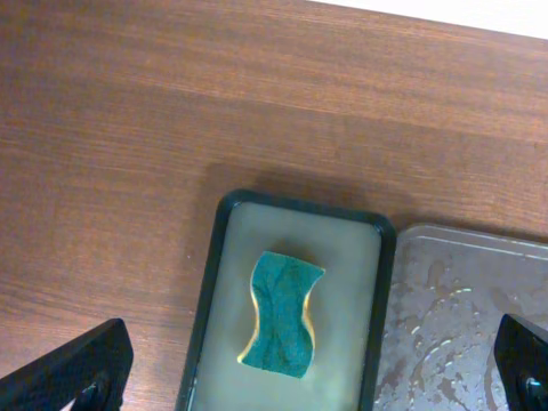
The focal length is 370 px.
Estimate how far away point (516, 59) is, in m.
0.493
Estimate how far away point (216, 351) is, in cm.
39.0
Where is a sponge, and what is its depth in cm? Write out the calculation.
Pixel: (277, 352)
Edges: (273, 371), (292, 257)
Size in pixels = √((292 − 273)² + (371 − 257)²) = 116 px
Actual size ≈ 11.4 cm
Distance = focal length × actual size / size in pixels = 370 × 11.4 / 116 = 36.4 cm
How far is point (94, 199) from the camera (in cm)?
41.7
